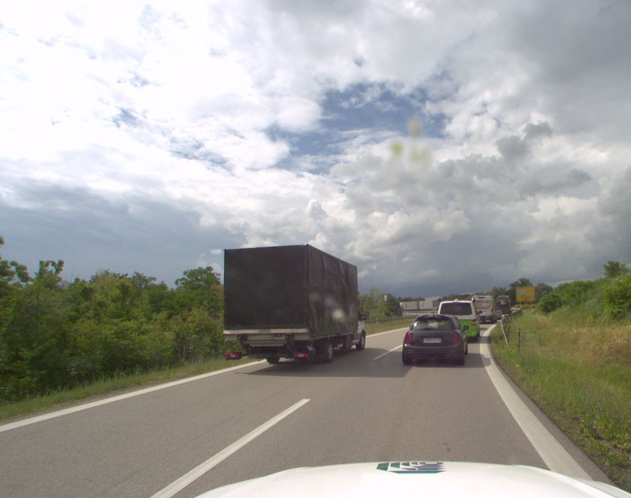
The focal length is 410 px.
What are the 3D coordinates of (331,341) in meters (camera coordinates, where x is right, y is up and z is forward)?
(0.55, -2.82, 12.53)

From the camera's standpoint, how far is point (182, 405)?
721 centimetres

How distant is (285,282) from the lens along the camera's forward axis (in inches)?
409

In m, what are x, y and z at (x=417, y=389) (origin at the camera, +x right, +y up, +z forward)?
(1.94, -2.64, 7.34)

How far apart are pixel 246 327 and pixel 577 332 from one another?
13.0 metres

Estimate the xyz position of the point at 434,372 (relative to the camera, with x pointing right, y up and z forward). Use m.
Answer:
(2.88, -2.92, 9.21)

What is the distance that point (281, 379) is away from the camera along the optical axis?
946cm

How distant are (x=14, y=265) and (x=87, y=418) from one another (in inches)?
686

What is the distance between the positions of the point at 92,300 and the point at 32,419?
15659mm

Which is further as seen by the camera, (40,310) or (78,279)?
(78,279)

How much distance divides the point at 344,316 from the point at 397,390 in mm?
5994

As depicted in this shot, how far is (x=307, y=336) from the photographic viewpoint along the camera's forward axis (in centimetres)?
1021

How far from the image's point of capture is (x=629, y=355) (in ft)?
30.1

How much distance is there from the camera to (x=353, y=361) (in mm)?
12230

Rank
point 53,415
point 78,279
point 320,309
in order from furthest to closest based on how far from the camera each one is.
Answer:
1. point 78,279
2. point 320,309
3. point 53,415

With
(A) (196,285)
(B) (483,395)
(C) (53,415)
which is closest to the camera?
(B) (483,395)

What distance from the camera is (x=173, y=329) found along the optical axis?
2148 centimetres

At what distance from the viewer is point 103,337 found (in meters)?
15.5

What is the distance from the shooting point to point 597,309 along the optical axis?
22.2 m

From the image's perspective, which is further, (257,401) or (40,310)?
(40,310)

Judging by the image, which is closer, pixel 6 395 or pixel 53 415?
pixel 53 415

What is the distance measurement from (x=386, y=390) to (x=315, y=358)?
4319 millimetres

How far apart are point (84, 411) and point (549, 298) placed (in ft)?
221
